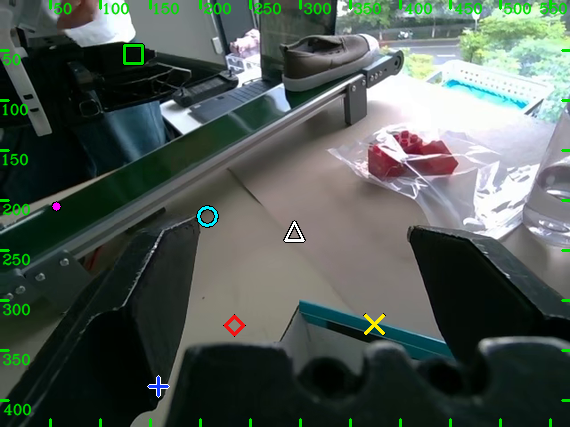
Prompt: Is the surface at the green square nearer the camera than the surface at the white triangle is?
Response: Yes.

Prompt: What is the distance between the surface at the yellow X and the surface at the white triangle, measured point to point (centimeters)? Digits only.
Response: 20.1

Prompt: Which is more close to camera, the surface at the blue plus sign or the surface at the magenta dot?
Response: surface at the blue plus sign

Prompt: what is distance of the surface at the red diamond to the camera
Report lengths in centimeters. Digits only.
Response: 30.4

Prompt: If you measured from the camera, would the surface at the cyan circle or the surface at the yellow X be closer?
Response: surface at the yellow X

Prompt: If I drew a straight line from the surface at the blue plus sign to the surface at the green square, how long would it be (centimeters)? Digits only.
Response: 30.4

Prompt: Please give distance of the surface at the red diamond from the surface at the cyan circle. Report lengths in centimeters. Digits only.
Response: 16.3

